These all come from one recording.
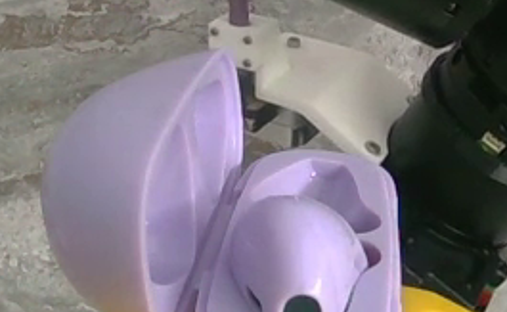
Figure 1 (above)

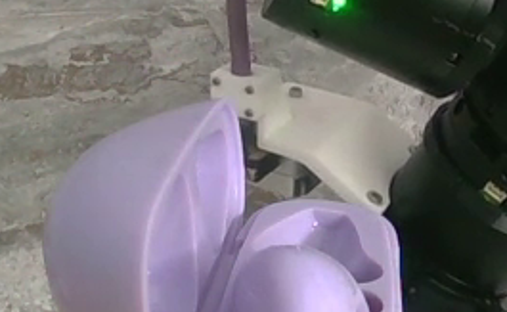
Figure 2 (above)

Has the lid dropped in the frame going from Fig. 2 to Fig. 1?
No

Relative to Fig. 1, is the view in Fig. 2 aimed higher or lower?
Higher

